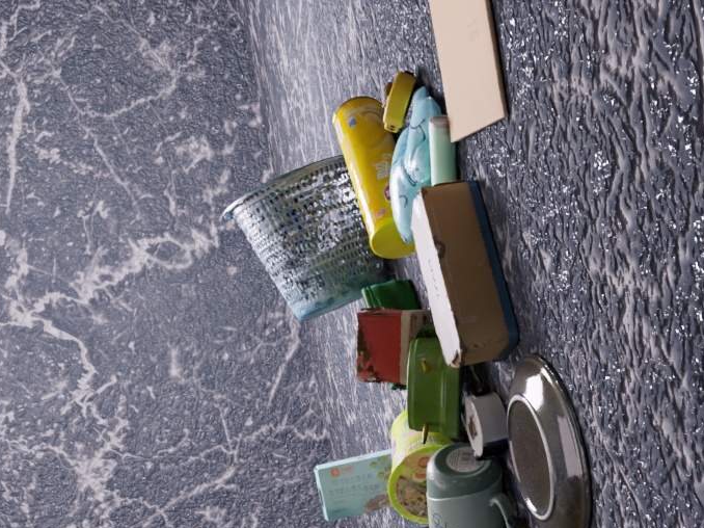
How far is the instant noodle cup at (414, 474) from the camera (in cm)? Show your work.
Opposite edges: (431, 431), (405, 519)
True span parallel to the image plane ≈ 11.0 cm
Span in the image = √((431 − 405)² + (519 − 431)²) = 92 px
Focal length ≈ 950 px
Depth = focal length × true span ÷ span in the image = 950 × 11.0 ÷ 92 = 113.6 cm
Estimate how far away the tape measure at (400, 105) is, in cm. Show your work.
Opposite edges: (405, 71), (388, 131)
True span parallel to the image plane ≈ 6.8 cm
Span in the image = √((405 − 388)² + (131 − 71)²) = 62 px
Depth = focal length × true span ÷ span in the image = 950 × 6.8 ÷ 62 = 104.2 cm
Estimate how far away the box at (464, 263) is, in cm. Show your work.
Opposite edges: (438, 184), (483, 362)
True span parallel to the image plane ≈ 17.6 cm
Span in the image = √((483 − 438)² + (362 − 184)²) = 184 px
Depth = focal length × true span ÷ span in the image = 950 × 17.6 ÷ 184 = 90.9 cm
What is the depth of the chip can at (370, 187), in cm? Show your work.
Opposite edges: (354, 97), (402, 257)
True span parallel to the image plane ≈ 20.6 cm
Span in the image = √((402 − 354)² + (257 − 97)²) = 167 px
Depth = focal length × true span ÷ span in the image = 950 × 20.6 ÷ 167 = 117.2 cm
